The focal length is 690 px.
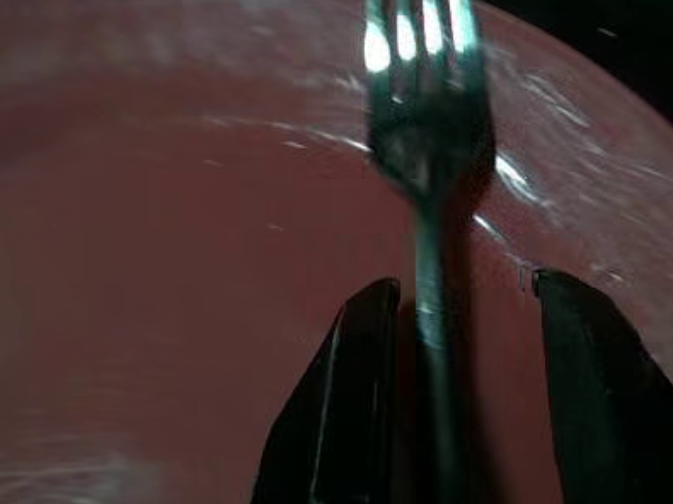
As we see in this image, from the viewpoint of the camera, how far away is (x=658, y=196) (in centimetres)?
10.7

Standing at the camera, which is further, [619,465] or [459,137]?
[459,137]

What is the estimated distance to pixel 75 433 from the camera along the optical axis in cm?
10.9

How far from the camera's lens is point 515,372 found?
100mm

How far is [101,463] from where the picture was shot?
0.351ft

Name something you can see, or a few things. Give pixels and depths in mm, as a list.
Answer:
- fork [419,87]: 121 mm
- plate [128,310]: 120 mm

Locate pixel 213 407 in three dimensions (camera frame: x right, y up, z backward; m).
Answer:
(-0.018, -0.024, -0.110)

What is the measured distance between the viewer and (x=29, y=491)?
106 millimetres

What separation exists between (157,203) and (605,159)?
0.265 ft

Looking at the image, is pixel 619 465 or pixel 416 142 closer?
pixel 619 465

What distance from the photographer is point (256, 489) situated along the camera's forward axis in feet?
0.24

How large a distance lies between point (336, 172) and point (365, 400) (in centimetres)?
6.2

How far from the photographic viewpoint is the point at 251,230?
0.414 feet

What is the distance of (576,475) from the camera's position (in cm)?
7.8

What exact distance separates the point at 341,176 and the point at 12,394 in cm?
6.5

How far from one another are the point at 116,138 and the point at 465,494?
91 mm

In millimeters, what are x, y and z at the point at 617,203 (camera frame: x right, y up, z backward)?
(47, 8, -111)
